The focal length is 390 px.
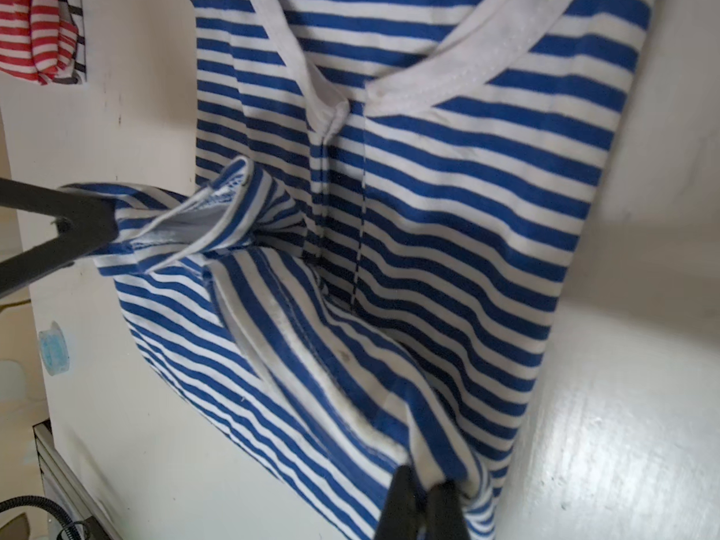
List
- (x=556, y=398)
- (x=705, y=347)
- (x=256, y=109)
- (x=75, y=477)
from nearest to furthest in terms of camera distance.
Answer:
1. (x=705, y=347)
2. (x=556, y=398)
3. (x=256, y=109)
4. (x=75, y=477)

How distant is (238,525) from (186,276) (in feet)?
0.69

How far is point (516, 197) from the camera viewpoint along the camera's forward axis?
110 mm

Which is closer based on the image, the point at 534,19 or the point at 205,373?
the point at 534,19

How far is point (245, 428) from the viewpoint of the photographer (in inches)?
7.39

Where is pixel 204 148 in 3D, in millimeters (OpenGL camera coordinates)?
(-81, 62, -224)

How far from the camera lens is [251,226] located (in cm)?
15.3

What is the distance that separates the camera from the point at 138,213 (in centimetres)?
17.9

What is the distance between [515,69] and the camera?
0.347 feet

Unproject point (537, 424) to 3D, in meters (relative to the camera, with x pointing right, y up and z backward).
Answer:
(0.064, -0.052, -0.130)

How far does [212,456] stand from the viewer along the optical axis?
30.3cm

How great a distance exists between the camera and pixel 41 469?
2.335 feet

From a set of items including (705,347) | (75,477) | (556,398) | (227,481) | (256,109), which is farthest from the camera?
(75,477)

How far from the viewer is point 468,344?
0.431ft

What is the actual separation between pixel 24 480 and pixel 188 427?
57.9cm

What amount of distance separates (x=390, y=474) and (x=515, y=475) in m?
0.07

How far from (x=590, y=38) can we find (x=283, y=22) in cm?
12.3

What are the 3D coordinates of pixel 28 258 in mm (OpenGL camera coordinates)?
(-127, 4, -174)

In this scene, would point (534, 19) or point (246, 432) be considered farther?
point (246, 432)

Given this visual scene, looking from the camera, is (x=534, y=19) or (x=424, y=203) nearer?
(x=534, y=19)

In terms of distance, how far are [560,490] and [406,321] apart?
0.08 metres

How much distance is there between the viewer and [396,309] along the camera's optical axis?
0.502 feet

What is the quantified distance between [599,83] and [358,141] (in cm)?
8.5
